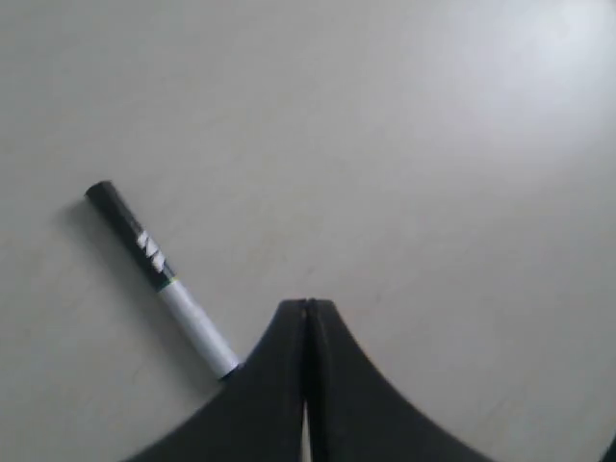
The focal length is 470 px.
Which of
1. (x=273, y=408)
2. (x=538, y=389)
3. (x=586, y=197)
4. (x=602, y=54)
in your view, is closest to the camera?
(x=273, y=408)

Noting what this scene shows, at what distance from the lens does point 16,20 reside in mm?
321

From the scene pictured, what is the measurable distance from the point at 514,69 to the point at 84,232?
1.256 feet

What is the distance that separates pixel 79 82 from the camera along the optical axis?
321 millimetres

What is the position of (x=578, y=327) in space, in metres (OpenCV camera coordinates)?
(0.214, 0.092, 0.375)

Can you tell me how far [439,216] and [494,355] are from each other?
0.11 m

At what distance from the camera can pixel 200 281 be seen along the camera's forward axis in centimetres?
30.4

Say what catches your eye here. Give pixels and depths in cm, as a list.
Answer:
- marker (159, 277): 29.1 cm

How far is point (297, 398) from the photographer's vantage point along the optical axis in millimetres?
78

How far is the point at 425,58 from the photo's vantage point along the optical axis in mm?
410

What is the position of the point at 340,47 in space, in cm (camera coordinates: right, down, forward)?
(2.8, -13.2, 38.8)

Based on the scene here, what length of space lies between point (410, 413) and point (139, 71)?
321 millimetres

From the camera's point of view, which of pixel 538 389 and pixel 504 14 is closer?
pixel 538 389

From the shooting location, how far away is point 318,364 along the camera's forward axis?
0.09 metres

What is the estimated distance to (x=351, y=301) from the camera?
0.33 metres

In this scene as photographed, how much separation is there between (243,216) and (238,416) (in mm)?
259

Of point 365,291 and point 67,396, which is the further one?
point 365,291

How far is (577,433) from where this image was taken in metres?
0.35
